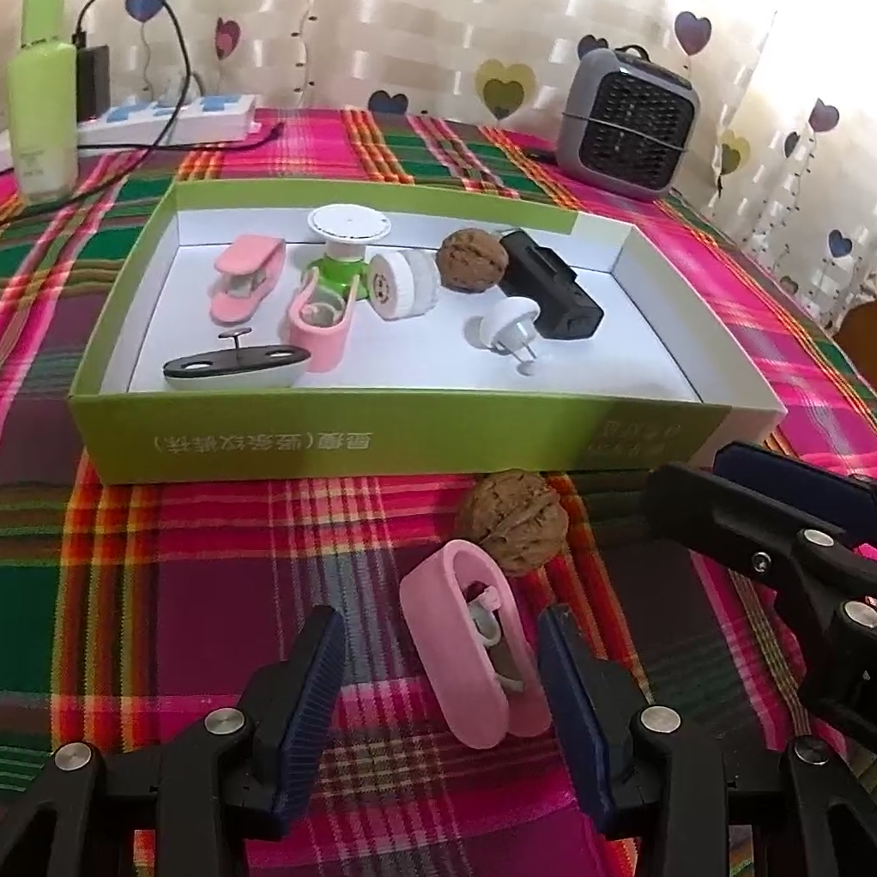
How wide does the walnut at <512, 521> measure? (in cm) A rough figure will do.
3cm.
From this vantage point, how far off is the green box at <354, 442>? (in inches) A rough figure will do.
6in.
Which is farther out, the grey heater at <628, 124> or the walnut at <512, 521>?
The grey heater.
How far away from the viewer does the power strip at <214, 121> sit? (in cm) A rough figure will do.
31cm.
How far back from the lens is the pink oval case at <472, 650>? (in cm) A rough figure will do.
11cm.
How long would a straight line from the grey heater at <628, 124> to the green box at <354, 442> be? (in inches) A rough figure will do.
16in.
